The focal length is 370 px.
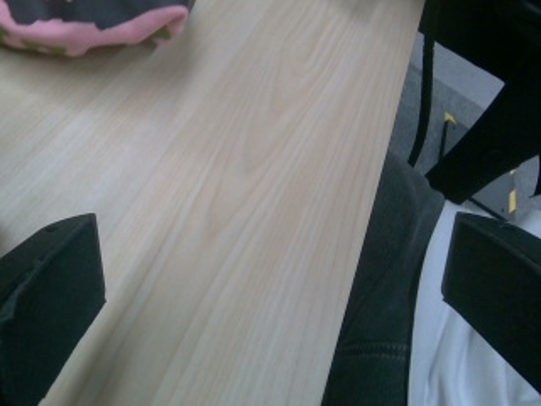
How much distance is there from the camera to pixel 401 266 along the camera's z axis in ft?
0.947

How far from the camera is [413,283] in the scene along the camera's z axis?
11.21 inches

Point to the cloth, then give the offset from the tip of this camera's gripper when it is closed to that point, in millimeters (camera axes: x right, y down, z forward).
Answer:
(49, 22), offset (-88, -80, 26)

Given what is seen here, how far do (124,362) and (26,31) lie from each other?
0.135 meters

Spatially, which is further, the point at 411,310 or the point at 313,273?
the point at 411,310

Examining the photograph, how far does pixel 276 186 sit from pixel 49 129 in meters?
0.107

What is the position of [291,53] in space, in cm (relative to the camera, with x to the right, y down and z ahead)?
(1.3, -9.5, 23.5)

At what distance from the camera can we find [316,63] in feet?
0.794

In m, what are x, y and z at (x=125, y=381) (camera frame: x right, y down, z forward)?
(-0.051, 0.063, 0.125)

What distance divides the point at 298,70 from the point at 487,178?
1.128 feet

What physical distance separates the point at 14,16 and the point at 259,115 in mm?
119

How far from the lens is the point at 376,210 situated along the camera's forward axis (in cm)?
30.0

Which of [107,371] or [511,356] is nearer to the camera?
[511,356]

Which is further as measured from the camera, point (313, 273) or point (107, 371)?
point (313, 273)

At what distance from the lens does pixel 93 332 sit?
0.414 ft

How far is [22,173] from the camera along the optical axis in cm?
13.7

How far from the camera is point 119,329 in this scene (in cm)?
13.0

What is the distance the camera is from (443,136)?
1447 mm
